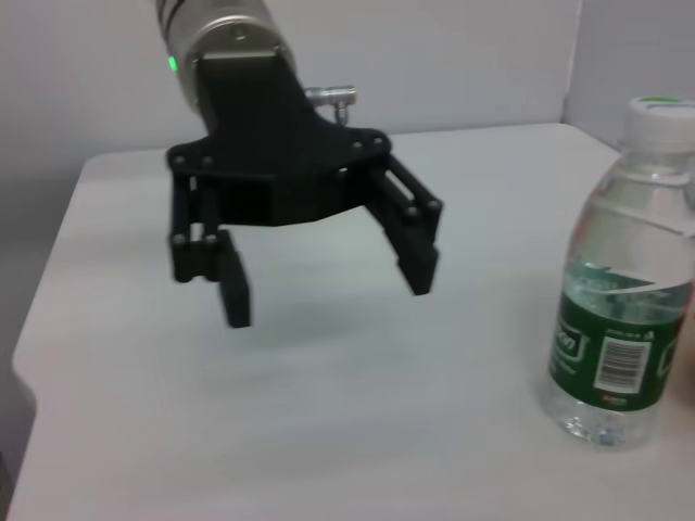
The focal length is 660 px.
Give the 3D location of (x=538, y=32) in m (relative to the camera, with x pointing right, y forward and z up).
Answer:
(0.224, 0.811, 0.281)

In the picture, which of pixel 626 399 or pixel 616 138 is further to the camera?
pixel 616 138

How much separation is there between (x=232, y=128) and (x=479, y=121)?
2.023 feet

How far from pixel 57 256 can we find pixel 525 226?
0.398 meters

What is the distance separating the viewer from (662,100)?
0.964 feet

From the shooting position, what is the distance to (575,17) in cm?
81.1

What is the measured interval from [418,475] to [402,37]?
584 millimetres

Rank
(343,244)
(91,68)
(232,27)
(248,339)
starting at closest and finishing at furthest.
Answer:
(232,27) → (248,339) → (343,244) → (91,68)

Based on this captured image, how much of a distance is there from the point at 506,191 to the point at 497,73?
23.4 cm

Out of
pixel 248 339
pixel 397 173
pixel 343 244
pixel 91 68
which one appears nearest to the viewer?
pixel 397 173

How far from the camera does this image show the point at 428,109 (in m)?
0.829

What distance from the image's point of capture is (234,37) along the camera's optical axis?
1.084ft

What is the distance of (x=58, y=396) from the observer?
385 mm

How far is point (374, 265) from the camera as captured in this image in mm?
527

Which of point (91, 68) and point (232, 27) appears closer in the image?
point (232, 27)

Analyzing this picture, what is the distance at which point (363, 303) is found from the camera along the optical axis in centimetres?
47.5

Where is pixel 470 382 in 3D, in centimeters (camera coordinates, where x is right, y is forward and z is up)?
(7.0, 39.7, -7.3)

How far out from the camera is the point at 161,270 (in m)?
0.516

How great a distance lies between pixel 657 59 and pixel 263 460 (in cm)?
58.8

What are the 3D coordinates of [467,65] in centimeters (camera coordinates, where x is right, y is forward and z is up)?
(13.8, 81.2, 24.2)

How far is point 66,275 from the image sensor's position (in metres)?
0.510

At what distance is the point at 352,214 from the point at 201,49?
0.983ft
